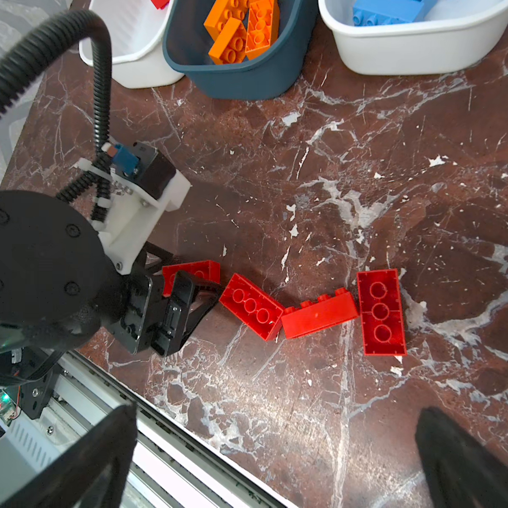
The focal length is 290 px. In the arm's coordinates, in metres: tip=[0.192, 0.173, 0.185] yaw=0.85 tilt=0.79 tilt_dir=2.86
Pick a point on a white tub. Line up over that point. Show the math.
White tub: pixel (439, 45)
Going straight down, the gripper lands at: (347, 362)
Gap right in the image ~ 0.095 m
Gap up in the image ~ 0.236 m
Image right, in the arm's axes = (cos(yaw), sin(yaw)) = (cos(0.85), sin(0.85)) = (0.660, 0.751)
Image up, in the arm's axes = (-sin(yaw), cos(yaw)) = (-0.751, 0.660)
Move = gap right * image right + gap up * image up = 0.095 * (0.660, 0.751) + 0.236 * (-0.751, 0.660) = (-0.115, 0.227) m
Goal = tip + move = (0.192, 0.173) + (-0.115, 0.227) = (0.077, 0.400) m
Length of the move = sqrt((-0.115)**2 + 0.227**2) = 0.254 m
Lined up before the move (within 0.02 m)? 0.254 >= 0.02, so no
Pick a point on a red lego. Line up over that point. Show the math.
Red lego: pixel (380, 291)
Going straight down, the gripper lands at: (347, 362)
Gap right in the image ~ 0.033 m
Gap up in the image ~ 0.055 m
Image right, in the arm's axes = (cos(yaw), sin(yaw)) = (cos(0.85), sin(0.85)) = (0.660, 0.751)
Image up, in the arm's axes = (-sin(yaw), cos(yaw)) = (-0.751, 0.660)
Move = gap right * image right + gap up * image up = 0.033 * (0.660, 0.751) + 0.055 * (-0.751, 0.660) = (-0.020, 0.061) m
Goal = tip + move = (0.192, 0.173) + (-0.020, 0.061) = (0.172, 0.234) m
Length of the move = sqrt((-0.020)**2 + 0.061**2) = 0.064 m
Lined up before the move (within 0.02 m)? 0.064 >= 0.02, so no
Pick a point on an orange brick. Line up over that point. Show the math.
Orange brick: pixel (227, 51)
Going straight down, the gripper lands at: (347, 362)
Gap right in the image ~ -0.113 m
Gap up in the image ~ 0.328 m
Image right, in the arm's axes = (cos(yaw), sin(yaw)) = (cos(0.85), sin(0.85)) = (0.660, 0.751)
Image up, in the arm's axes = (-sin(yaw), cos(yaw)) = (-0.751, 0.660)
Move = gap right * image right + gap up * image up = -0.113 * (0.660, 0.751) + 0.328 * (-0.751, 0.660) = (-0.321, 0.132) m
Goal = tip + move = (0.192, 0.173) + (-0.321, 0.132) = (-0.129, 0.305) m
Length of the move = sqrt((-0.321)**2 + 0.132**2) = 0.347 m
Lined up before the move (within 0.02 m)? 0.347 >= 0.02, so no
